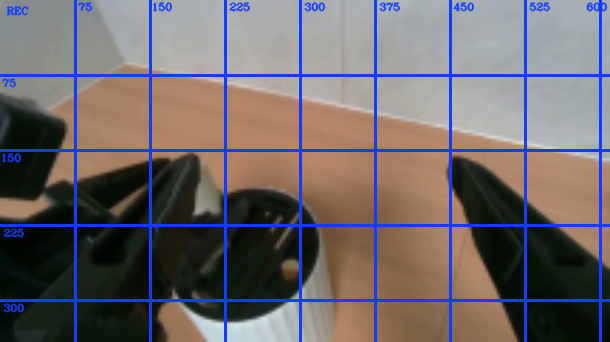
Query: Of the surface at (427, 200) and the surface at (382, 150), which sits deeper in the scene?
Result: The surface at (382, 150)
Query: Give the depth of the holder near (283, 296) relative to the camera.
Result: 0.274 metres
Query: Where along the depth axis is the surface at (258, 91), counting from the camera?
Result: 0.915 metres
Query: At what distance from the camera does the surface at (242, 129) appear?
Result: 0.828 metres
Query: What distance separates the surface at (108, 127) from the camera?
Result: 0.905 metres
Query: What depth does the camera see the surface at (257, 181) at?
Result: 0.688 metres
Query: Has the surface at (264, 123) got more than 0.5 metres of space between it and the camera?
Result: Yes
